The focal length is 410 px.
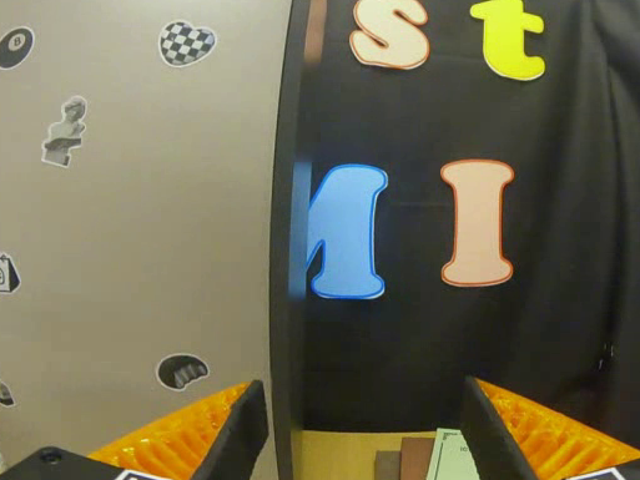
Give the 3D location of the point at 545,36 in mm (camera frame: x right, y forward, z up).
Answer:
(557, 769, 583)

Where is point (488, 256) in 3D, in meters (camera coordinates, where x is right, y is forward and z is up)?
(0.369, 0.826, -0.044)

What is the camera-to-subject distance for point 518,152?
80.2 centimetres

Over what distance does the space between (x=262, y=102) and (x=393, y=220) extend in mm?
611

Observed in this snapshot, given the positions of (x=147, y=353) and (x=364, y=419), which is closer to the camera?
(x=147, y=353)

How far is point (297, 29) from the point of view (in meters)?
0.250

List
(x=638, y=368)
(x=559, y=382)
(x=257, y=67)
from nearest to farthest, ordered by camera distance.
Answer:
1. (x=257, y=67)
2. (x=638, y=368)
3. (x=559, y=382)

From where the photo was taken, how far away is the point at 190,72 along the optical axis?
10.15 inches

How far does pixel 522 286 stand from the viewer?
2.686 feet

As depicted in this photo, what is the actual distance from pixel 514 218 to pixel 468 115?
0.933 ft

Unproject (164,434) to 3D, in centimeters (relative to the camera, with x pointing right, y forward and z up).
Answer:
(-5.0, 10.5, -6.9)

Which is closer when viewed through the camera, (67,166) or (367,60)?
(67,166)

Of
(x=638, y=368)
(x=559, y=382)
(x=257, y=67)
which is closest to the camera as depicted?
(x=257, y=67)

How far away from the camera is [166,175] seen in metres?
0.271

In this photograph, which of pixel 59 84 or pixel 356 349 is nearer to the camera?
pixel 59 84

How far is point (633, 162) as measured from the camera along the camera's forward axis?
64.0 centimetres

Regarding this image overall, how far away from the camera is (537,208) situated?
802 millimetres

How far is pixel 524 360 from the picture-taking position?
0.819 m

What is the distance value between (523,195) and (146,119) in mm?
795

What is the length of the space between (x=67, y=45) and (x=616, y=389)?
3.415 ft

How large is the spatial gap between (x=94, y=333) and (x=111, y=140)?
180mm

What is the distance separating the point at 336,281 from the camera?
83.1 centimetres

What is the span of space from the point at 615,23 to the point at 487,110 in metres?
0.466
